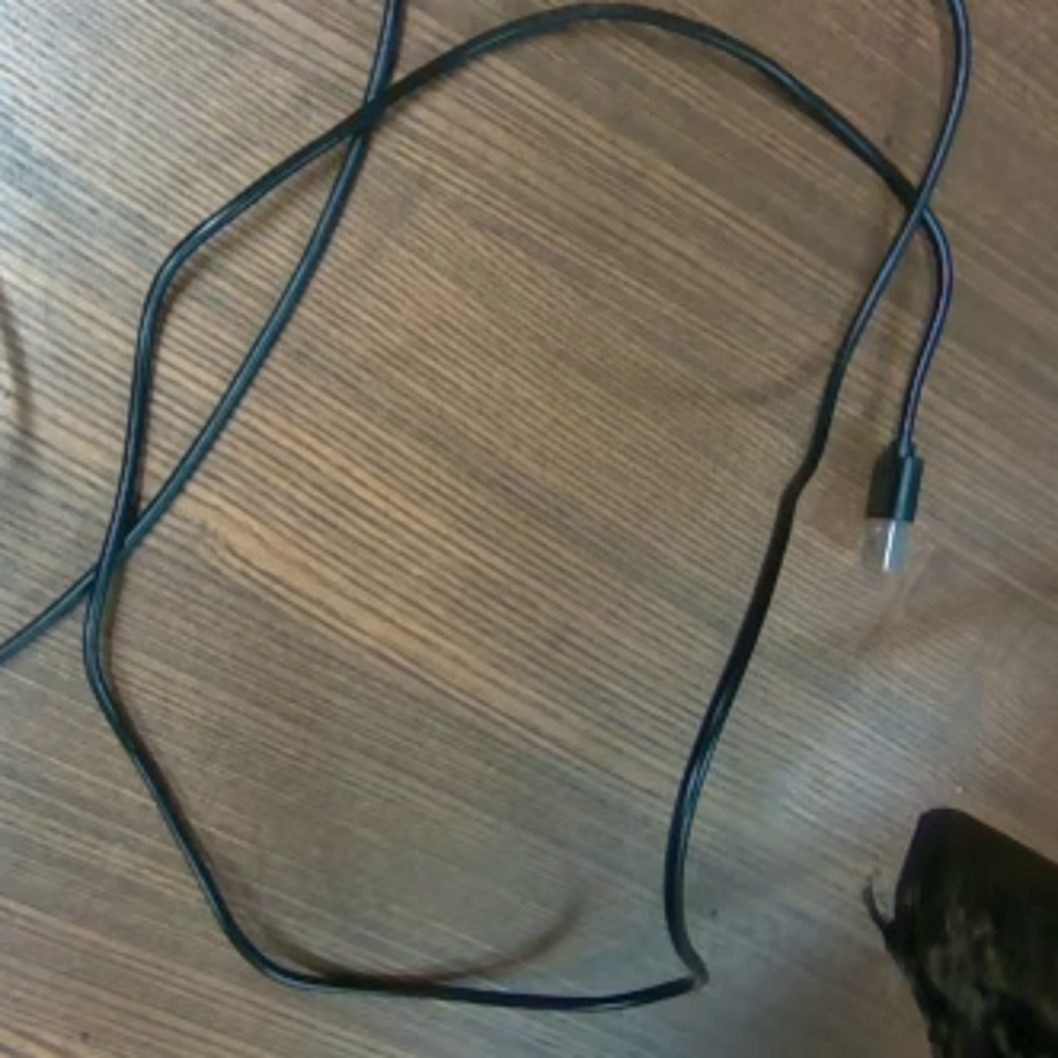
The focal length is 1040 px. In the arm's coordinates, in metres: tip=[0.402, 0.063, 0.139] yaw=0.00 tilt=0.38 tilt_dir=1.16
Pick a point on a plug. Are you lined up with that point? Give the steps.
Plug: at (899, 471)
Spot straight below the gripper: (311, 561)
Offset right in the image ≈ 0.144 m
Offset up in the image ≈ 0.022 m
Image right, in the arm's axes = (cos(yaw), sin(yaw)) = (cos(0.00), sin(0.00)) = (1.000, 0.000)
Image up, in the arm's axes = (-sin(yaw), cos(yaw)) = (0.000, 1.000)
Move = offset right * image right + offset up * image up = 0.144 * (1.000, 0.000) + 0.022 * (0.000, 1.000) = (0.144, 0.022) m
Target = tip + move = (0.402, 0.063) + (0.144, 0.022) = (0.546, 0.085) m
Distance to move = sqrt(0.144^2 + 0.022^2) = 0.146 m
Lined up (within 0.02 m)? 0.146 >= 0.02, so no
